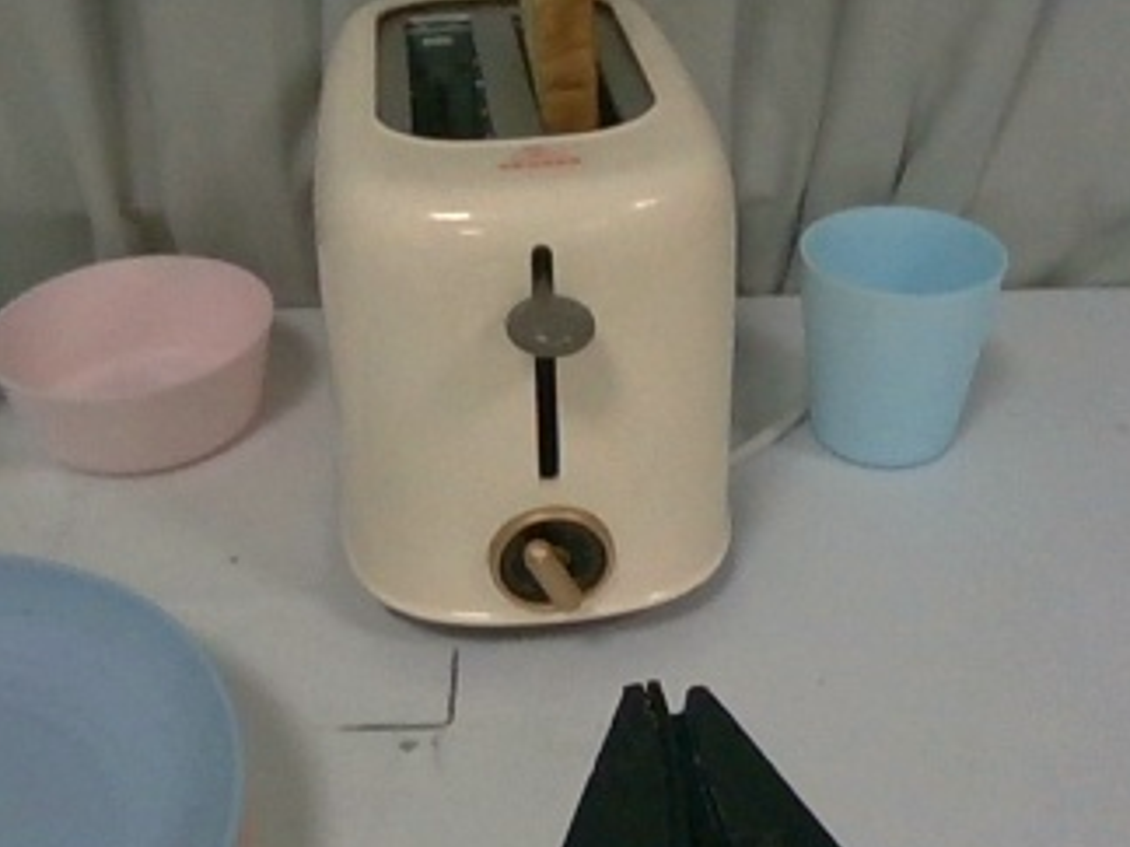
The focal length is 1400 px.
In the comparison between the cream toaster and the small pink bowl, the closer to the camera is the cream toaster.
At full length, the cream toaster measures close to 19.4 centimetres.
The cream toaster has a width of 12.5 centimetres.
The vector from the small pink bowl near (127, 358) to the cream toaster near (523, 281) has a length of 28.5 centimetres.
